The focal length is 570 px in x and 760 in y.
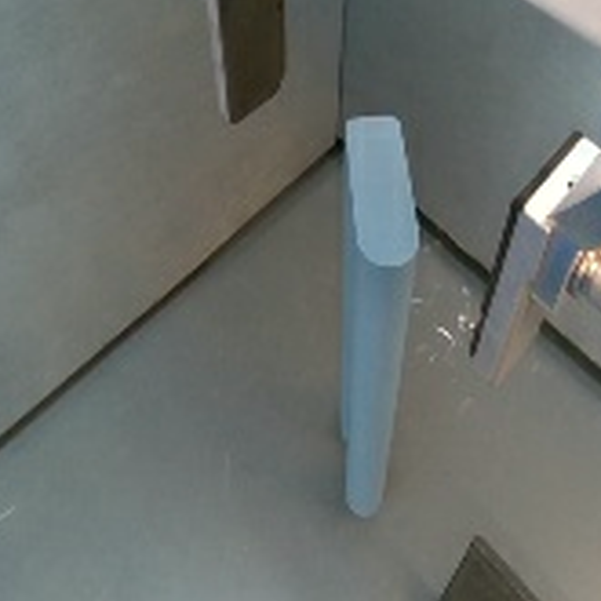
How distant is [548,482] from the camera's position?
11.53 inches

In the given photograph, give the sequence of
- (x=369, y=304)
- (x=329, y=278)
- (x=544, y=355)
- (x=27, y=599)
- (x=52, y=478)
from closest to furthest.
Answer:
(x=369, y=304) → (x=27, y=599) → (x=52, y=478) → (x=544, y=355) → (x=329, y=278)

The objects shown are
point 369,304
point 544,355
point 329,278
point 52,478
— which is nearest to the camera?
point 369,304

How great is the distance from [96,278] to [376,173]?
0.202m

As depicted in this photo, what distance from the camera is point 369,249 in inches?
6.83

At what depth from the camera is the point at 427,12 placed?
37.0cm

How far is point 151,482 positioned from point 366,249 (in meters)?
0.183

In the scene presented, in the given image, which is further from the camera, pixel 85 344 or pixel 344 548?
pixel 85 344

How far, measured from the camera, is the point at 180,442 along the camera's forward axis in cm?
31.3

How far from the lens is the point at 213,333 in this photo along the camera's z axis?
13.61 inches

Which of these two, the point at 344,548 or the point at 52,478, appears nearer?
the point at 344,548

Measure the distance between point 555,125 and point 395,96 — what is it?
106mm

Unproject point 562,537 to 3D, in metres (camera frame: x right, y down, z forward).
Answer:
(0.133, 0.090, 0.279)

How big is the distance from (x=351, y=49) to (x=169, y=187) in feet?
0.498

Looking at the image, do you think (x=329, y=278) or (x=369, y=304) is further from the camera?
(x=329, y=278)

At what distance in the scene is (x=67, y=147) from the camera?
0.322m

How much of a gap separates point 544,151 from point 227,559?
0.809ft

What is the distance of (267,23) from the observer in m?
0.144

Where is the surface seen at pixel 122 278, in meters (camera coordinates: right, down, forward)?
(-0.104, -0.010, 0.339)

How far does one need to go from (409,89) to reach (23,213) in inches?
9.52

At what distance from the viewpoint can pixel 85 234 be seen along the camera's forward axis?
328mm

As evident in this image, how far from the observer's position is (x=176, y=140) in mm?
352

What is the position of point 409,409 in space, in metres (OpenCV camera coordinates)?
(0.061, 0.046, 0.317)
